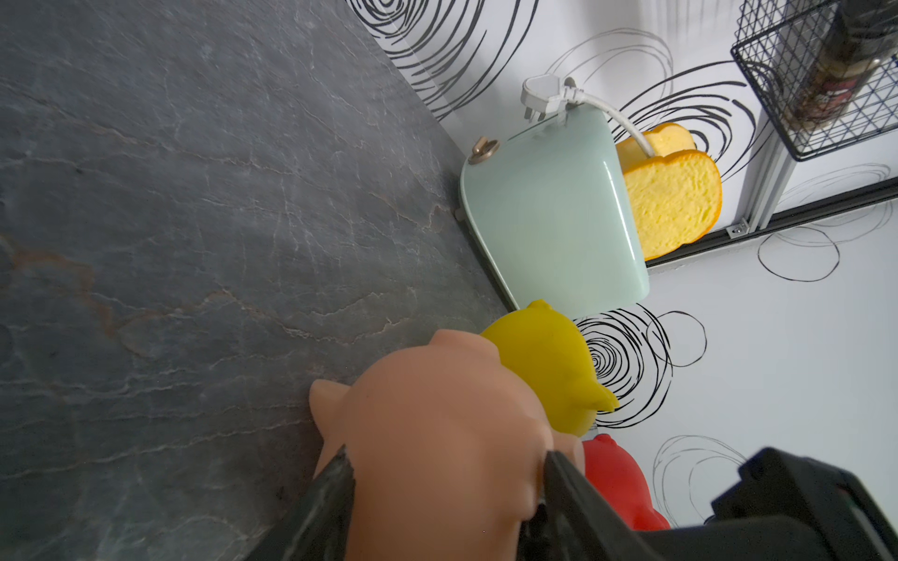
Prompt: State the up/down offset of the pale pink piggy bank seen at column 447, row 435 from the gripper's pointing line in the gripper frame. Reply in plain English.
Response: That's 0.5 centimeters up, gripper frame.

